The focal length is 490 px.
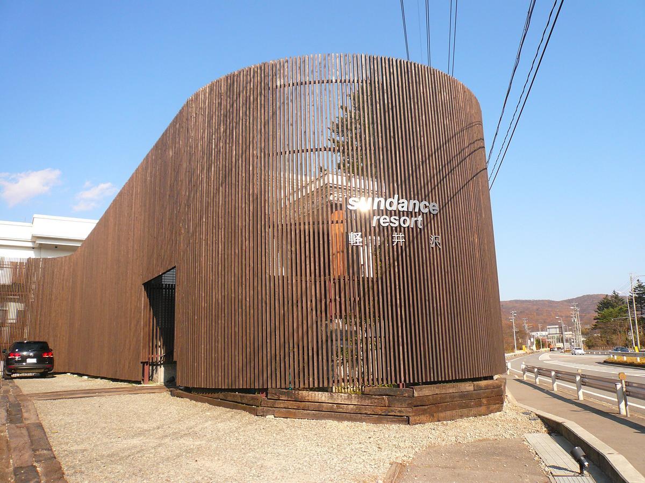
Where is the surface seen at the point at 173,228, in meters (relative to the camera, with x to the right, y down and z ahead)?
(-4.10, -0.35, 13.34)

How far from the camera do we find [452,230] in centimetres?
1080

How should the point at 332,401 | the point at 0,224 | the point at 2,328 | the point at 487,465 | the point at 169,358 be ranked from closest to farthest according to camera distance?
the point at 487,465 → the point at 332,401 → the point at 169,358 → the point at 2,328 → the point at 0,224

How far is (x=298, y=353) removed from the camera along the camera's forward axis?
9.59 meters

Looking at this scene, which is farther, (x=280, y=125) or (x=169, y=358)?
(x=169, y=358)

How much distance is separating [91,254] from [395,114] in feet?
56.0

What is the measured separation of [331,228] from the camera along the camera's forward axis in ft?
32.9

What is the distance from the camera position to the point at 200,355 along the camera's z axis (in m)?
11.1

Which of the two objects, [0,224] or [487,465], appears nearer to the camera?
[487,465]

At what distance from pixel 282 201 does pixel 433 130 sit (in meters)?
3.83

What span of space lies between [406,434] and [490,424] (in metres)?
2.00

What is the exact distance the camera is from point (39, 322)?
25.3 m

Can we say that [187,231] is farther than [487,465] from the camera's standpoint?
Yes

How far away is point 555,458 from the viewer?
270 inches

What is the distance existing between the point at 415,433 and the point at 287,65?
8037 mm

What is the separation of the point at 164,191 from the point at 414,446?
10347mm

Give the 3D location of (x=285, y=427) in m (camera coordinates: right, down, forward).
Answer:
(-0.65, 3.31, 8.60)

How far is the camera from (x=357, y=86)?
34.6 feet

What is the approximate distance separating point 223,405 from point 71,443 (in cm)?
366

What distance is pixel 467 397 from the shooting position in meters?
9.80

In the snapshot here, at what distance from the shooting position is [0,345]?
24.5m

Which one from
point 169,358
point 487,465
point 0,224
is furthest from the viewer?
point 0,224

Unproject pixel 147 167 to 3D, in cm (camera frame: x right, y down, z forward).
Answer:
(-588, -248, 1633)
